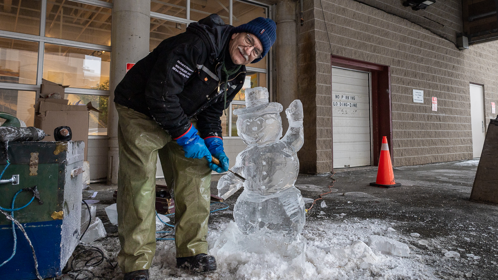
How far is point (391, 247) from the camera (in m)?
1.97
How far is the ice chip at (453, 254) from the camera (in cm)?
190.9
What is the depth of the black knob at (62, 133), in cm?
161.6
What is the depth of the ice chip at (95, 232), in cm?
220.3
